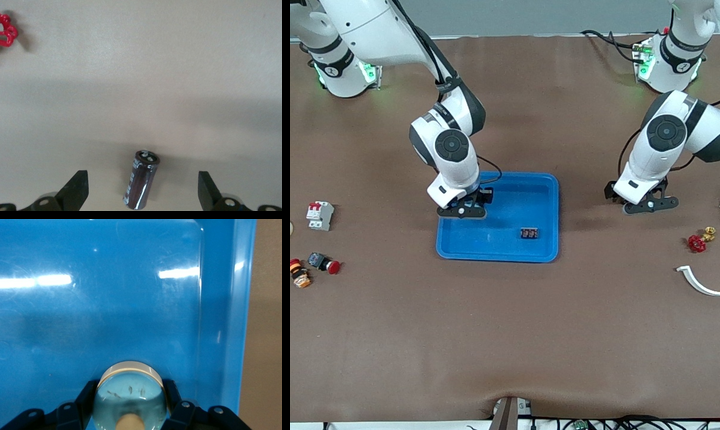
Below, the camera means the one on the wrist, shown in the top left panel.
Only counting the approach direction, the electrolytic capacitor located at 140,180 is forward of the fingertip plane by 3.6 cm.
